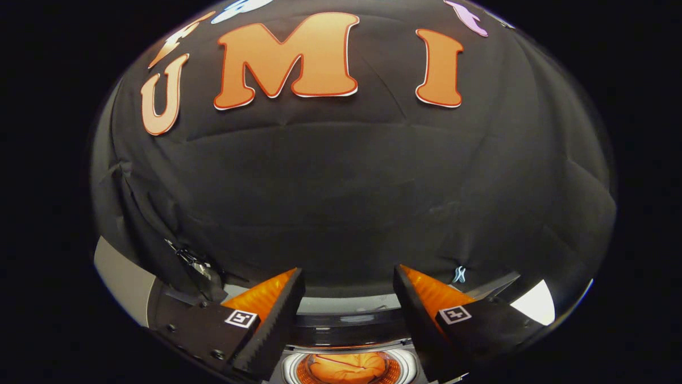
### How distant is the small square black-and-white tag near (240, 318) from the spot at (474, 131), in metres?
0.721 metres.

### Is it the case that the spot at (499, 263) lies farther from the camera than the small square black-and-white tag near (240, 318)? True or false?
True.

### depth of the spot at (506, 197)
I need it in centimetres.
62.3 centimetres.

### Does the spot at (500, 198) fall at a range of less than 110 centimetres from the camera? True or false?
True.

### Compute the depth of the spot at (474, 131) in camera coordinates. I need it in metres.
0.479 metres.

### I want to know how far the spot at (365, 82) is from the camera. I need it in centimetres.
39.3 centimetres.

